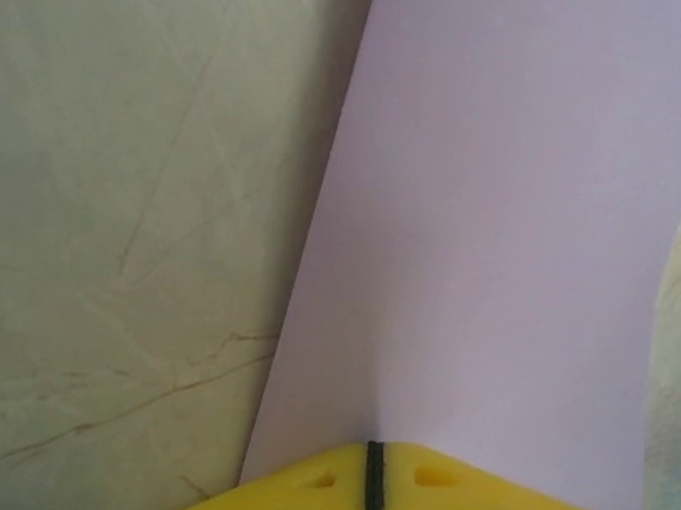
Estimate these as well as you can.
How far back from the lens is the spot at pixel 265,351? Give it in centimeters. Depth: 8cm.
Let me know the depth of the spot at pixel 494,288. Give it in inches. Depth: 4in.
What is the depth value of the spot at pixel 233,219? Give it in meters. Its depth is about 0.07m.
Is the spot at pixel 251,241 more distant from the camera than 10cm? no
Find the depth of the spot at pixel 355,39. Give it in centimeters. About 7cm.
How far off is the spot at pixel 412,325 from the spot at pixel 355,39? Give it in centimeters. 4cm
